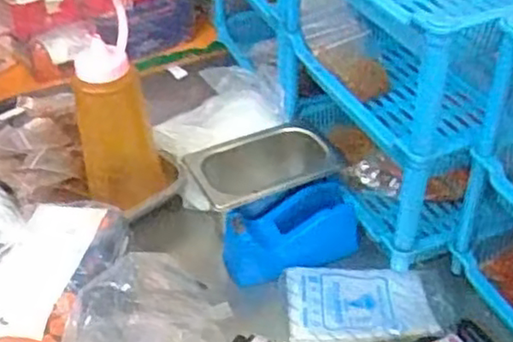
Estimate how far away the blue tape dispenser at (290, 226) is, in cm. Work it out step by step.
Opposite edges: (222, 257), (356, 212)
True size ~ 16.5 cm
Size in pixels = sqrt((356 - 222)**2 + (257 - 212)**2) = 141 px
Focal length ~ 670 px
Distance from the camera = focal length * true size / size in pixels = 670 * 16.5 / 141 = 78.4 cm
